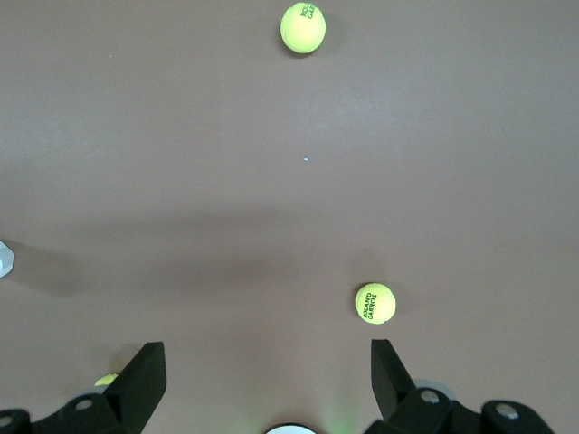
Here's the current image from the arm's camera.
**Question:** For this image, determine the depth of pixel (53, 14).
**Answer:** 22.2 inches.

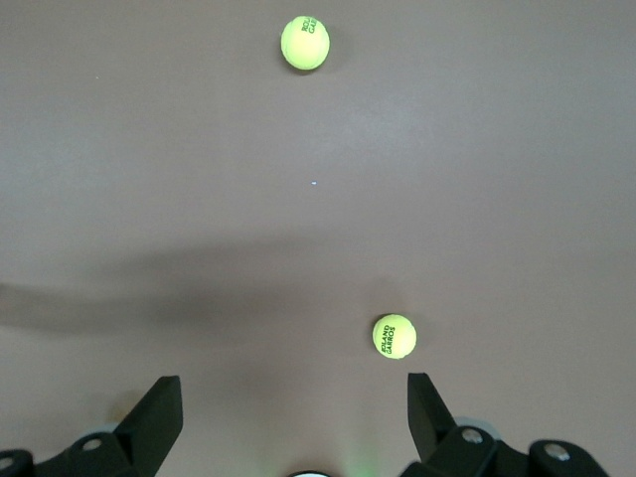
**Question:** For this image, determine the depth of pixel (276, 232).
**Answer:** 24.4 inches.

